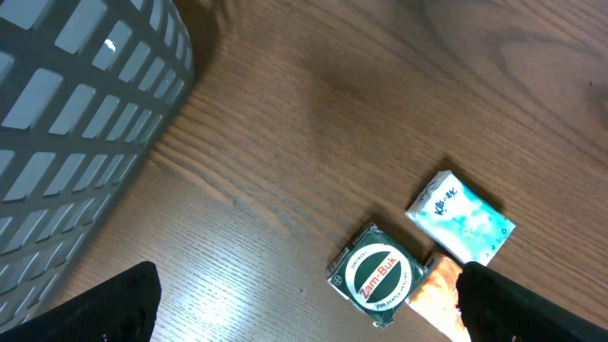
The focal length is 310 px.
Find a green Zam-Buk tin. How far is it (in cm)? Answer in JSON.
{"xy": [374, 272], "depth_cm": 26.0}
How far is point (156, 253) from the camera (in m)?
0.282
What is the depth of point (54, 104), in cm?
13.3
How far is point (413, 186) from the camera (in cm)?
28.9
